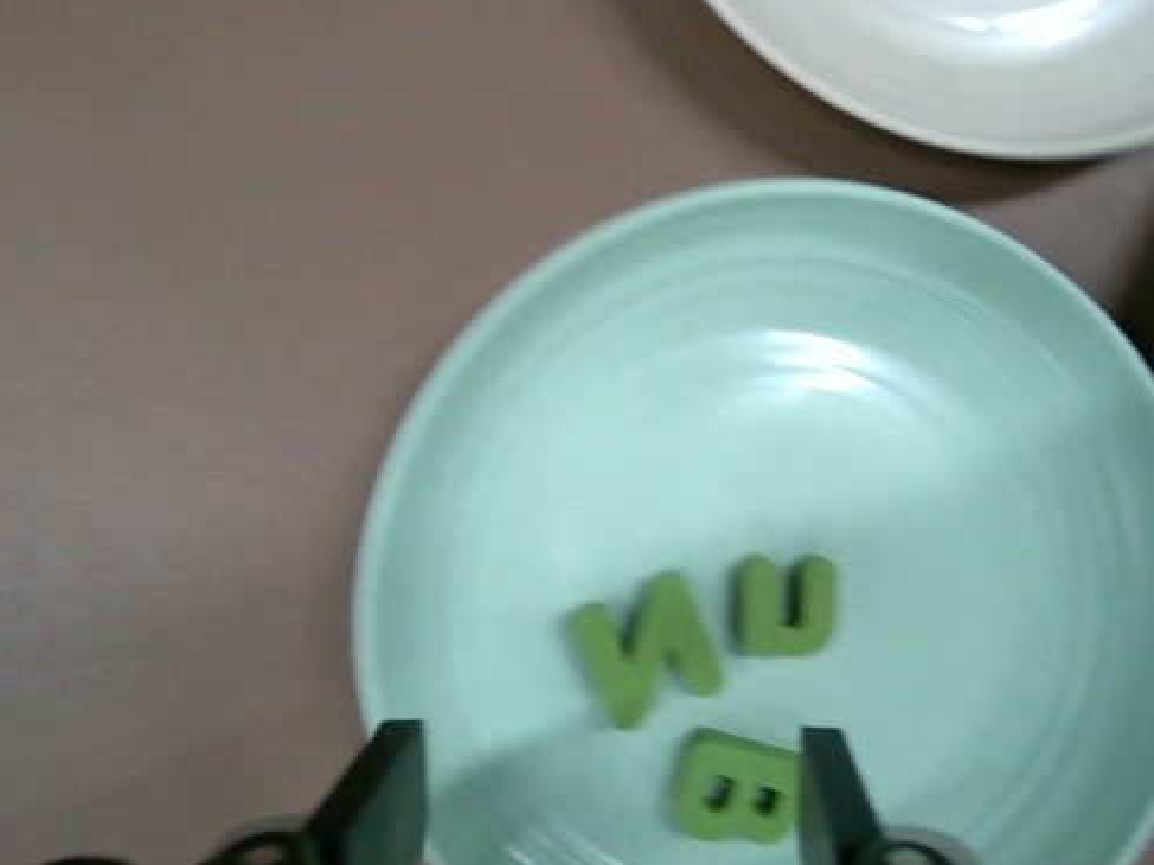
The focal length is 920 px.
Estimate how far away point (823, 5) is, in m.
0.224
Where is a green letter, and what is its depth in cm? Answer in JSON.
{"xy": [669, 629], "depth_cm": 22.0}
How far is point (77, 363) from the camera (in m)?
0.214
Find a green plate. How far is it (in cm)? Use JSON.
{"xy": [785, 373], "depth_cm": 22.6}
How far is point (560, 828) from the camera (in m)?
0.220
